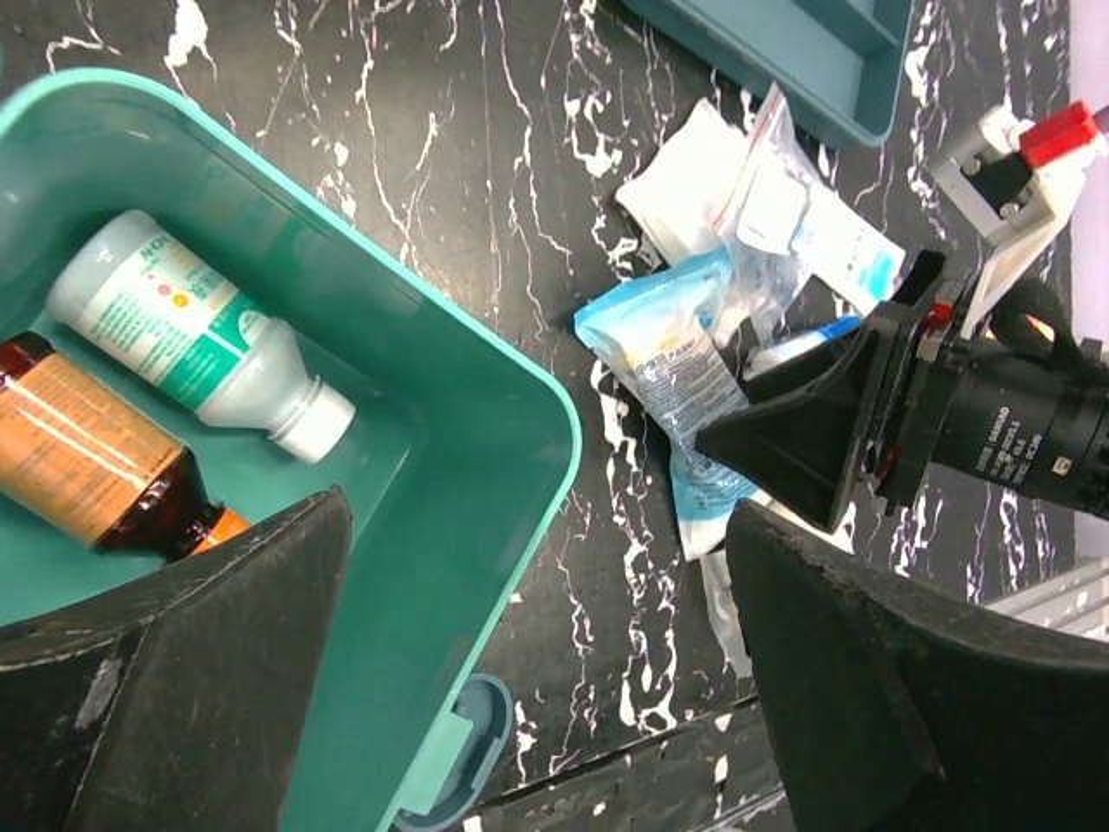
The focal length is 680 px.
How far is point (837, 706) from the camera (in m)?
0.09
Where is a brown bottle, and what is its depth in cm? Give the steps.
Position in the image: (96, 458)
Opposite edges: (55, 525), (140, 413)
Size in the image = sqrt((140 - 55)^2 + (525 - 413)^2) = 141 px
True size ≈ 4.2 cm
Distance from the camera = focal length * true size / size in the image = 680 * 4.2 / 141 = 20.3 cm
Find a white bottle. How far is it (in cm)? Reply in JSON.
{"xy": [193, 331], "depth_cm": 21.7}
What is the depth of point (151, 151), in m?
0.17
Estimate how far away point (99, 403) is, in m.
0.21
